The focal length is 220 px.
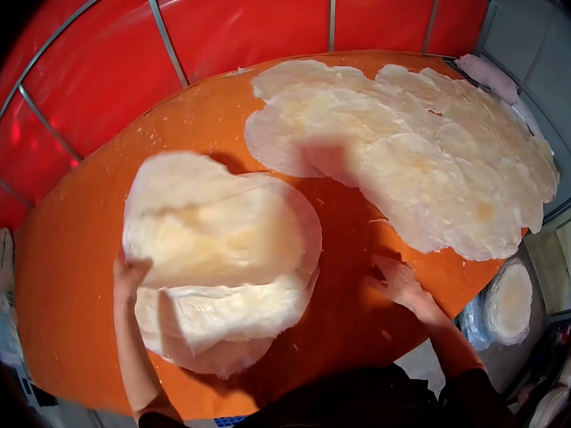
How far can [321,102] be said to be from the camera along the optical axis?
0.685 m

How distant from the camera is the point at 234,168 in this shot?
594 millimetres

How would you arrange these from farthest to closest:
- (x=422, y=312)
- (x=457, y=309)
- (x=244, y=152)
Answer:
(x=244, y=152)
(x=457, y=309)
(x=422, y=312)

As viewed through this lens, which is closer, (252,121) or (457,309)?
(457,309)

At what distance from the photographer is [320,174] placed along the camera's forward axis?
58.3cm

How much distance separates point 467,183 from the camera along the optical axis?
1.776 feet

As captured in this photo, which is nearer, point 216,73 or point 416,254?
point 416,254

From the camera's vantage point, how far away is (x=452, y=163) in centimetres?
57.3

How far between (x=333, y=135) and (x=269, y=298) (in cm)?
49.5

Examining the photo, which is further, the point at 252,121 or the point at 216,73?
the point at 216,73

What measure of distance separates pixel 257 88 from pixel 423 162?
666 mm

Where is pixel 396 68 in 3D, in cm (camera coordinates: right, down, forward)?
(56.0, -76.9, 84.8)

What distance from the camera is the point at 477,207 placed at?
19.76 inches

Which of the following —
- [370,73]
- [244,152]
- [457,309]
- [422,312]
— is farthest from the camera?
[370,73]

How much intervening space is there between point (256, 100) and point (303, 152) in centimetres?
31.4

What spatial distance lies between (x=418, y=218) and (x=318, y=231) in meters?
0.282

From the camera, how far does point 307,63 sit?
833 millimetres

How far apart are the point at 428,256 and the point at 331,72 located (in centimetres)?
80.7

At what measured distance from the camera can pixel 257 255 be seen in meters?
0.410

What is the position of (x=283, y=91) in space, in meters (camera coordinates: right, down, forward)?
(-0.016, -0.461, 0.733)

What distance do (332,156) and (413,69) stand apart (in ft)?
3.097

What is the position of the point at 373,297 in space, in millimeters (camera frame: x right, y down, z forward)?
(193, 186, 433)

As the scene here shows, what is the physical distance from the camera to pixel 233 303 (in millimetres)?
429
